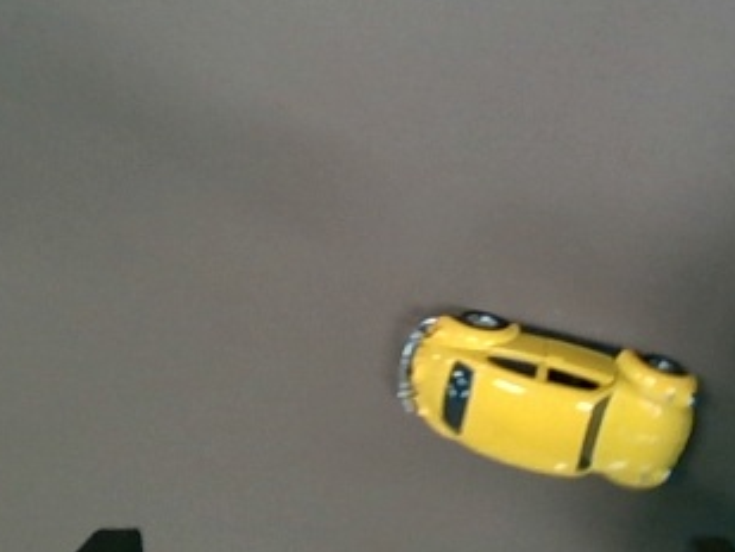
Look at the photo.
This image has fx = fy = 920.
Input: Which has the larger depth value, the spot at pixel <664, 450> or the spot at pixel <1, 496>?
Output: The spot at pixel <1, 496>.
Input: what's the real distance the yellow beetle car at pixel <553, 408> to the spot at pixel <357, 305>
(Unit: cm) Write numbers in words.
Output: Nine centimetres.
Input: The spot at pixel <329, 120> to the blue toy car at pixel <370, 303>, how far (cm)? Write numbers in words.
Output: Blue toy car not visible.
